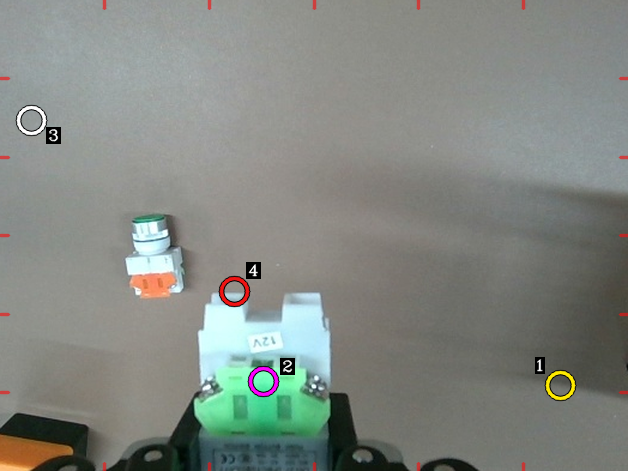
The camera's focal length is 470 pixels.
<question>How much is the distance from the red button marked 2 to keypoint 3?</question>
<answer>13.2 in</answer>
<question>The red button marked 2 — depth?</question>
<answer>5.0 in</answer>
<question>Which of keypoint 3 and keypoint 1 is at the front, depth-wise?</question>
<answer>Keypoint 3</answer>
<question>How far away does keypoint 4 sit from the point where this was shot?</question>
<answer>15.4 in</answer>
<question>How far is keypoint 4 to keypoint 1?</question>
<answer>12.0 in</answer>
